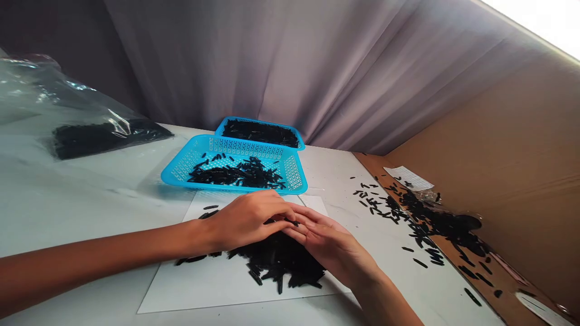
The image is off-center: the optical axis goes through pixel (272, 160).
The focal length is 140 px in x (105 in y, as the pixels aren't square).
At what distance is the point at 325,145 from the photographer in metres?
0.60

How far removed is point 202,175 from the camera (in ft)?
1.08

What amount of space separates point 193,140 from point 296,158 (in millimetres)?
268

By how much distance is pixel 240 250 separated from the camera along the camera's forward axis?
8.79 inches

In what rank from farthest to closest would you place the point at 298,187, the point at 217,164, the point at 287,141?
1. the point at 287,141
2. the point at 217,164
3. the point at 298,187

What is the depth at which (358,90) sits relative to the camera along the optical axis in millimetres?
416

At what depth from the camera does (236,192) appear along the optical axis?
31.7 cm

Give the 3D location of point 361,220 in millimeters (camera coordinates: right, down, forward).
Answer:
(213, 192, 340)

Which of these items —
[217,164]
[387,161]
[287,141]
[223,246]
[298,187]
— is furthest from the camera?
[387,161]

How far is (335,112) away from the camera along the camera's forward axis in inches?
18.81

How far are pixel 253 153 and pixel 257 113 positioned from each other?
0.22 m

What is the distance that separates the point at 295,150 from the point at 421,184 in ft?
1.63

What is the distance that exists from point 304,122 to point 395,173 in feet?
1.46

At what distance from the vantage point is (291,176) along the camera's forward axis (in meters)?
0.37

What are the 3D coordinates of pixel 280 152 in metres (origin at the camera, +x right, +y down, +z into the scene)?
(0.023, -0.031, 0.432)

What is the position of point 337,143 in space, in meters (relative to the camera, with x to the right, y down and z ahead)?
(0.273, -0.093, 0.596)

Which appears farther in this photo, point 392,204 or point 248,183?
point 392,204

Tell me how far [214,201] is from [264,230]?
0.481ft

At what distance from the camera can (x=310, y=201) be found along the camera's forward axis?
343 millimetres

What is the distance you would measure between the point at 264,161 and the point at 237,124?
206 mm

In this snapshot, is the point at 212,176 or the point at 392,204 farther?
the point at 392,204

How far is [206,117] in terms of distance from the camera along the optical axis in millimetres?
498

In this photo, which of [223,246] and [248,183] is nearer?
[223,246]
